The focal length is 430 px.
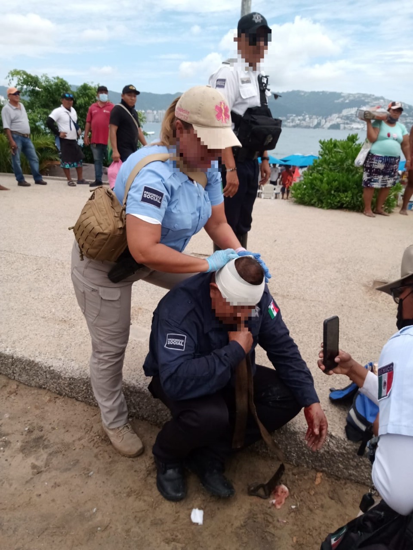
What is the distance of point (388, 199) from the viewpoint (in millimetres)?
7527

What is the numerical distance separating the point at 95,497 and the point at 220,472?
2.05 ft

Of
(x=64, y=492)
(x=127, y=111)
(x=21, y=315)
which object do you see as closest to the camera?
(x=64, y=492)

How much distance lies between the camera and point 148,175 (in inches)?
70.7

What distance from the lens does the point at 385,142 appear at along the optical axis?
258 inches

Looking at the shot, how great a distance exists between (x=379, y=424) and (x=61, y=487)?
162cm

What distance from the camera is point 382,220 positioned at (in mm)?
6973

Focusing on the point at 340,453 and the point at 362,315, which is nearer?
the point at 340,453

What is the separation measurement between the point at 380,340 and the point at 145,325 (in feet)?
6.00

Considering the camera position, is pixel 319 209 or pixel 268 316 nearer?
pixel 268 316

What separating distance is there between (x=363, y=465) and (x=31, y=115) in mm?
12201

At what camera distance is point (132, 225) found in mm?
1767

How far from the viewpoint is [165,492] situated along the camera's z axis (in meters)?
2.08

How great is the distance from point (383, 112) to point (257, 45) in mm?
3921

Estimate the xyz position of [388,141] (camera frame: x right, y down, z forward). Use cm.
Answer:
(280, -206, 654)

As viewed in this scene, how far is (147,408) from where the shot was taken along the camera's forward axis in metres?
2.57

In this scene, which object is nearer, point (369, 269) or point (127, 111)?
point (369, 269)

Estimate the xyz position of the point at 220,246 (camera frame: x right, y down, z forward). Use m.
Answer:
(0.08, -0.17, 2.48)

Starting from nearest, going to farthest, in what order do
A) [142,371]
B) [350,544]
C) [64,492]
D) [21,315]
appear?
1. [350,544]
2. [64,492]
3. [142,371]
4. [21,315]

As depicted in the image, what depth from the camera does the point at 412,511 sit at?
1232 mm

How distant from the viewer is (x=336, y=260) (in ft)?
16.5

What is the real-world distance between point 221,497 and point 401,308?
1.26 m

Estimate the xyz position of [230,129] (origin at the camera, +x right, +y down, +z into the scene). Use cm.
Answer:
(10, -63, 184)
